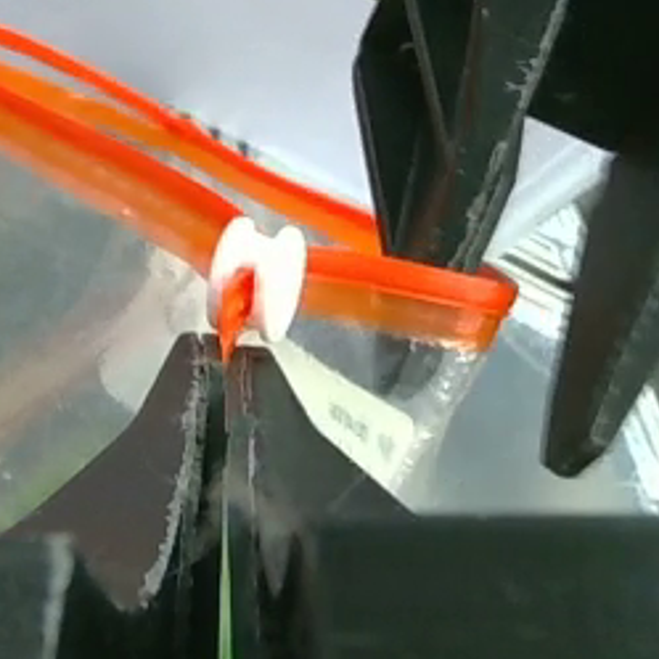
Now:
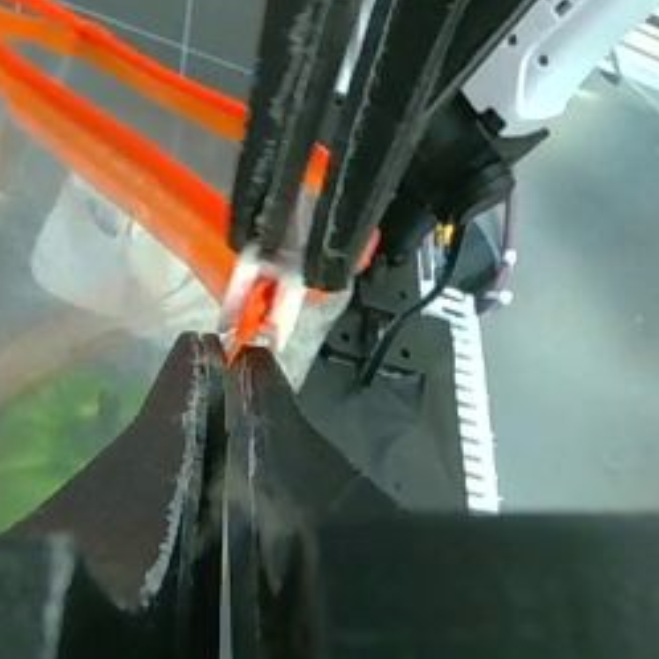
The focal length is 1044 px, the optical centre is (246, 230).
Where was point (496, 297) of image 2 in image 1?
hidden
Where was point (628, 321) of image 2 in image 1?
hidden
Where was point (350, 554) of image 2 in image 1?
on the gripper
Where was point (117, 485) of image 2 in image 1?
on the gripper
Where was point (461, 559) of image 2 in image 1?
on the gripper
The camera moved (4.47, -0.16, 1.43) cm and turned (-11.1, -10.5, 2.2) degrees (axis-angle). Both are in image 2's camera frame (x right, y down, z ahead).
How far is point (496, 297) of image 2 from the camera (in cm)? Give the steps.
Same point in image 1: hidden, so can't triangulate
Depth by eye ≈ 67.3 cm
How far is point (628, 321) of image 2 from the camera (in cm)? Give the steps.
Same point in image 1: hidden, so can't triangulate
Depth by eye ≈ 72.8 cm
